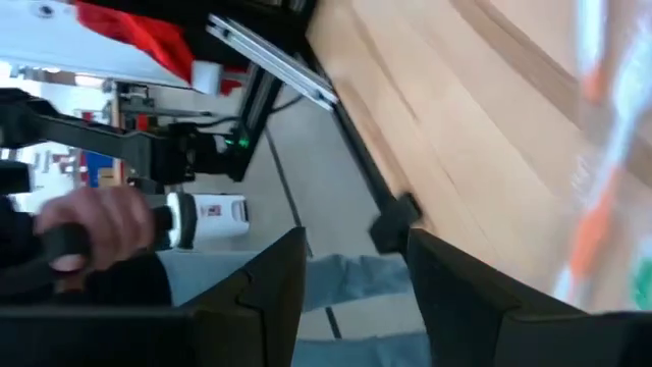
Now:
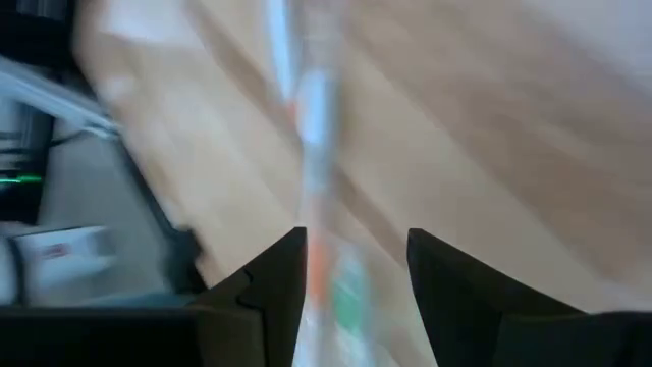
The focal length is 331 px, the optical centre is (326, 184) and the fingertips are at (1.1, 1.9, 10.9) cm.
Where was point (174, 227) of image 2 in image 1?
[392, 194]
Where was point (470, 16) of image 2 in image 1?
out of view
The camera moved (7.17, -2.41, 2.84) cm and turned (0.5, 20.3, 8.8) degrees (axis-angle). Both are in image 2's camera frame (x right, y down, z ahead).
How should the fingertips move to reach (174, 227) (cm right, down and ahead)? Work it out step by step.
In image 1: (392, 194)
Lens distortion: small
With the camera's turn undone = (392, 194) rotated by (-0.5, -20.3, -8.8) degrees = (275, 196)
Parallax in x = 275 - 174 = 101 px
Pixels from centre = 275 - 326 = -51 px
Depth = (focal length * move right - pixels from centre * move ahead) / parallax = (331 * 7.17 - (-51) * 2.84) / 101 = (2373.27 - (-144.84)) / 101 = 2518.11 / 101 = 24.9 cm
Right of the camera = (x - centre x) * depth / focal length = (174 - 326) * 24.9 / 331 = -11.4 cm
Down from the camera = (y - centre y) * depth / focal length = (227 - 184) * 24.9 / 331 = 3.2 cm
From the fingertips = (right, down, depth) - fingertips = (-11.4, 3.2, 24.9) - (1.1, 1.9, 10.9) = (-12.5, 1.3, 14.0) cm
Between the fingers? no
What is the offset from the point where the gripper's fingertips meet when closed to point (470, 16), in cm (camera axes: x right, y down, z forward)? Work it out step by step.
In image 1: out of view, so can't triangulate
Depth ≈ 11.6 cm
Right of the camera = (x - centre x) * depth / focal length = (470 - 326) * 11.6 / 331 = 5.0 cm
Down from the camera = (y - centre y) * depth / focal length = (16 - 184) * 11.6 / 331 = -5.9 cm
From the fingertips = (right, down, depth) - fingertips = (5.0, -5.9, 11.6) - (1.1, 1.9, 10.9) = (3.9, -7.8, 0.7) cm
Between the fingers? no
